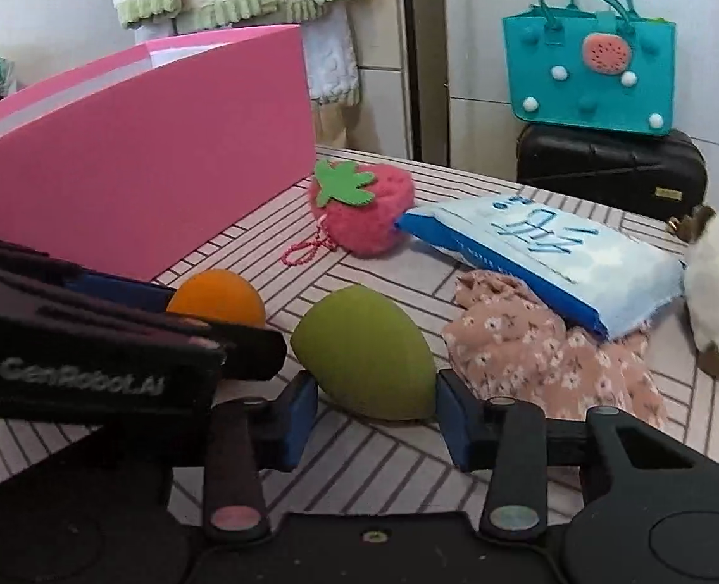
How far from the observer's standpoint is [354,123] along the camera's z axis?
123.6cm

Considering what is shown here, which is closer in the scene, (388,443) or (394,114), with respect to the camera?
(388,443)

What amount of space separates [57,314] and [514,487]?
0.283ft

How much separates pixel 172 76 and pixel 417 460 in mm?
206

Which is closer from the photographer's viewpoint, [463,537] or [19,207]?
[463,537]

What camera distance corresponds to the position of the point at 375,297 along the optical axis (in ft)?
0.511

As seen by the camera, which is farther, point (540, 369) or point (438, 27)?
point (438, 27)

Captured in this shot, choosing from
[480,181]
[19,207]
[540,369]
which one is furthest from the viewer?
[480,181]

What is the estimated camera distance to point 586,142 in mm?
672

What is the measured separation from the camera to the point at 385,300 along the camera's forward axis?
0.157 metres

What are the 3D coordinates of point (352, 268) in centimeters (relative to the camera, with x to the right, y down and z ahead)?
(-0.3, -1.1, 23.2)

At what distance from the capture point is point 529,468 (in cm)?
7.5

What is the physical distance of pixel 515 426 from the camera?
9.5 centimetres

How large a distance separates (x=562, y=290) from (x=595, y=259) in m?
0.035

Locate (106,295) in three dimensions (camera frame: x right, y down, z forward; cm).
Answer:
(-9.0, 0.2, 15.1)

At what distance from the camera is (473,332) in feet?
0.513

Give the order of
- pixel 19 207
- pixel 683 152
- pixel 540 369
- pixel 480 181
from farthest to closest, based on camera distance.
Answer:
pixel 683 152, pixel 480 181, pixel 19 207, pixel 540 369

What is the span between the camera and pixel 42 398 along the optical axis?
2.61 inches

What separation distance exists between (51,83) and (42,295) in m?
0.331

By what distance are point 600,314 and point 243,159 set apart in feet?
0.703

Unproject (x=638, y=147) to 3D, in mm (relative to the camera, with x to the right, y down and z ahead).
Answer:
(449, -230, 640)

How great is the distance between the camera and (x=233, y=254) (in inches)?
9.95

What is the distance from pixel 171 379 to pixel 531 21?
2.470 ft
